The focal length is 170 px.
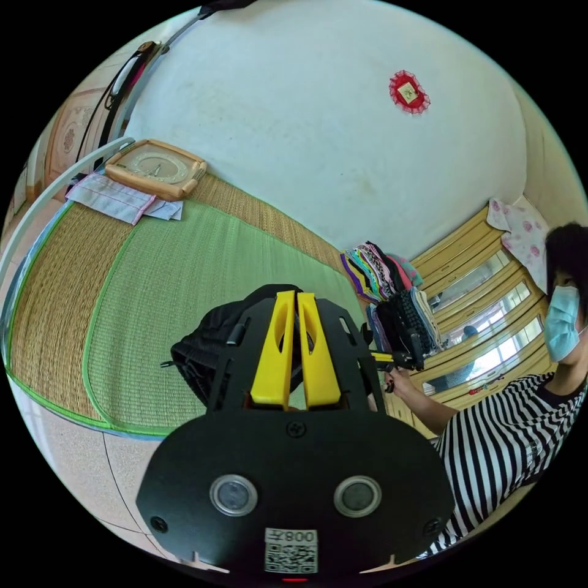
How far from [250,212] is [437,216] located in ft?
5.361

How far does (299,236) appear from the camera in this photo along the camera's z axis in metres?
0.991

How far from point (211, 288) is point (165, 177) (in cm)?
50.4

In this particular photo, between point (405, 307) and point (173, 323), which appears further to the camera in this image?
point (405, 307)

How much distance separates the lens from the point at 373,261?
3.802 feet

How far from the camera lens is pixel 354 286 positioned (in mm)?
1235

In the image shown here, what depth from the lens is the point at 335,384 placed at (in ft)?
0.217

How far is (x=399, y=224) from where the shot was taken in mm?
1238

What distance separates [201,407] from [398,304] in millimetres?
1121

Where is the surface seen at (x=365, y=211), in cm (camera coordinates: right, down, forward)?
(49.7, -63.5, 108.6)

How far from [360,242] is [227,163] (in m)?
1.152

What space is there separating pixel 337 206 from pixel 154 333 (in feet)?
3.805

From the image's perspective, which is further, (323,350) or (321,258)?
(321,258)

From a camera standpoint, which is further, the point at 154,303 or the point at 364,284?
the point at 364,284

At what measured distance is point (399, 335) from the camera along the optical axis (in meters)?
0.954

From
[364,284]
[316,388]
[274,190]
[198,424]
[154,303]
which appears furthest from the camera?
[364,284]

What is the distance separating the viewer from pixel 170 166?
1.543ft

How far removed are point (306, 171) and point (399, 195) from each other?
71.9cm

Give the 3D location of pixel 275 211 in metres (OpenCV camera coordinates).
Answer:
(-0.126, -0.518, 0.930)

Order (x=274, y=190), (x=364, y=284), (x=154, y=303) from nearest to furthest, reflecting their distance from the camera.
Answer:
(x=154, y=303) → (x=274, y=190) → (x=364, y=284)

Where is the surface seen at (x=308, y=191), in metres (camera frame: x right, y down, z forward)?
(0.068, -0.639, 0.898)

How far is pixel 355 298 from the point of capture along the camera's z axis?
1.147 meters

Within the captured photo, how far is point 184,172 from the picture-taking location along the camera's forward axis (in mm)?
512
